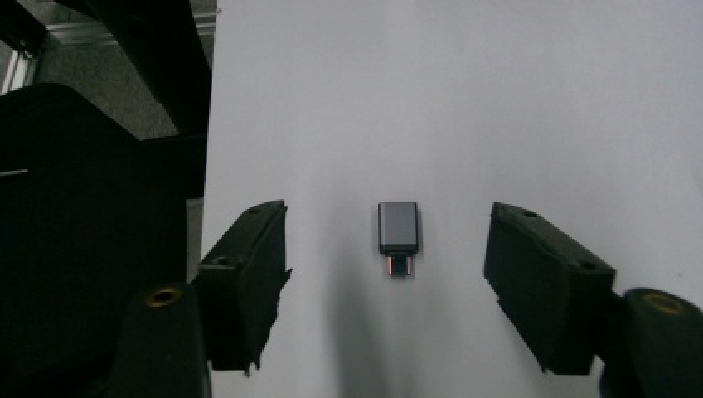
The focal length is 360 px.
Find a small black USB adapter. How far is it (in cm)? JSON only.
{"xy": [398, 236], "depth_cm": 12.9}
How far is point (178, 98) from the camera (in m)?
0.357
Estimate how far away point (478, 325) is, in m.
0.125
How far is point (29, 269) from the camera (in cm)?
18.5
